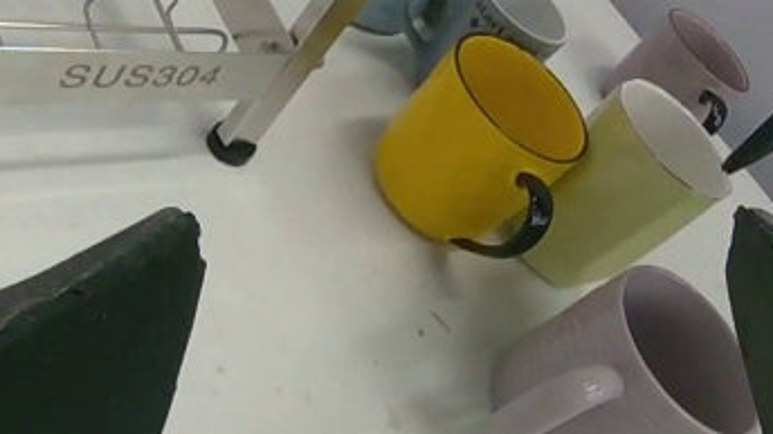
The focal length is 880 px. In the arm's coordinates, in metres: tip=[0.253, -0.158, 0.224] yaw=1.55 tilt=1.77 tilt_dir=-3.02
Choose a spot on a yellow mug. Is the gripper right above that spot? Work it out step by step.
Yellow mug: pixel (477, 147)
Spot straight below the gripper: below the picture
Gap right in the picture ≈ 0.098 m
Gap up in the picture ≈ 0.230 m
Picture right, in the arm's axes = (cos(yaw), sin(yaw)) = (cos(1.55), sin(1.55)) = (0.021, 1.000)
Picture up, in the arm's axes = (-sin(yaw), cos(yaw)) = (-1.000, 0.021)
Move = gap right × picture right + gap up × picture up = 0.098 × (0.021, 1.000) + 0.230 × (-1.000, 0.021) = (-0.228, 0.103) m
Target = tip + move = (0.253, -0.158) + (-0.228, 0.103) = (0.025, -0.055) m
Distance to move = √((-0.228)² + 0.103²) = 0.250 m
Lined up (within 0.02 m)? 0.250 ≥ 0.02, so no
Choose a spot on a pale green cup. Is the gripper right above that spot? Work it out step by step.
Pale green cup: pixel (648, 176)
Spot straight below the gripper: below the picture
Gap right in the picture ≈ 0.184 m
Gap up in the picture ≈ 0.239 m
Picture right, in the arm's axes = (cos(yaw), sin(yaw)) = (cos(1.55), sin(1.55)) = (0.021, 1.000)
Picture up, in the arm's axes = (-sin(yaw), cos(yaw)) = (-1.000, 0.021)
Move = gap right × picture right + gap up × picture up = 0.184 × (0.021, 1.000) + 0.239 × (-1.000, 0.021) = (-0.235, 0.189) m
Target = tip + move = (0.253, -0.158) + (-0.235, 0.189) = (0.018, 0.031) m
Distance to move = √((-0.235)² + 0.189²) = 0.302 m
Lined up (within 0.02 m)? 0.302 ≥ 0.02, so no
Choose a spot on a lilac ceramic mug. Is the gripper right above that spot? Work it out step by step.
Lilac ceramic mug: pixel (623, 399)
Spot straight below the gripper: below the picture
Gap right in the picture ≈ 0.179 m
Gap up in the picture ≈ 0.122 m
Picture right, in the arm's axes = (cos(yaw), sin(yaw)) = (cos(1.55), sin(1.55)) = (0.021, 1.000)
Picture up, in the arm's axes = (-sin(yaw), cos(yaw)) = (-1.000, 0.021)
Move = gap right × picture right + gap up × picture up = 0.179 × (0.021, 1.000) + 0.122 × (-1.000, 0.021) = (-0.118, 0.182) m
Target = tip + move = (0.253, -0.158) + (-0.118, 0.182) = (0.135, 0.024) m
Distance to move = √((-0.118)² + 0.182²) = 0.217 m
Lined up (within 0.02 m)? 0.217 ≥ 0.02, so no
